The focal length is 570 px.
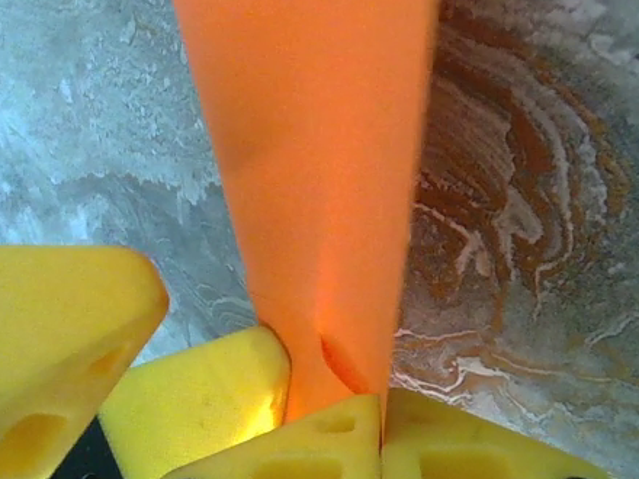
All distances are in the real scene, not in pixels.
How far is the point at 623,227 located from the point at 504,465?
3.4 centimetres

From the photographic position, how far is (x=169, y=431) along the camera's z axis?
154mm

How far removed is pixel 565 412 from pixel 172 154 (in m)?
0.134

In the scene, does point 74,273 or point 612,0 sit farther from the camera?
point 74,273

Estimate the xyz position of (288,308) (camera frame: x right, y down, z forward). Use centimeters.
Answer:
(-0.7, 1.7, 14.4)

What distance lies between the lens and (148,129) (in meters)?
0.186

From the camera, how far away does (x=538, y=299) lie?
87 mm

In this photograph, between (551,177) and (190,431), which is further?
(190,431)

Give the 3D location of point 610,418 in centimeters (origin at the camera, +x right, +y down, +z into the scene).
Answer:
(4.4, 2.7, 8.3)

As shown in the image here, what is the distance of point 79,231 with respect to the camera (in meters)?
0.303

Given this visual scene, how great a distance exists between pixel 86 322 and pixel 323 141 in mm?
51

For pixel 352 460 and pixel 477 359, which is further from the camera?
pixel 477 359

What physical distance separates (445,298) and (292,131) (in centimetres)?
4.5

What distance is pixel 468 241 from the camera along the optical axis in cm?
9.4

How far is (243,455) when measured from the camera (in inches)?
2.88

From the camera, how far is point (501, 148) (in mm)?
82

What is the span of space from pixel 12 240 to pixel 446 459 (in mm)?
500

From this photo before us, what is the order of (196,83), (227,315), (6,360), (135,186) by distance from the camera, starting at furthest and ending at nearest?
1. (135,186)
2. (227,315)
3. (196,83)
4. (6,360)

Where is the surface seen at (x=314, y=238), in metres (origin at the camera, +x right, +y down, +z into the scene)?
(-0.001, 0.000, 0.122)

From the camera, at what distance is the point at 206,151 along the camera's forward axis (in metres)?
0.159

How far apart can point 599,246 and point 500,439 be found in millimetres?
29

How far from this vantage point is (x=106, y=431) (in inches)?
6.13

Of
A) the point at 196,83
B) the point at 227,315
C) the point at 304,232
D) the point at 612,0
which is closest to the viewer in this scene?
the point at 612,0
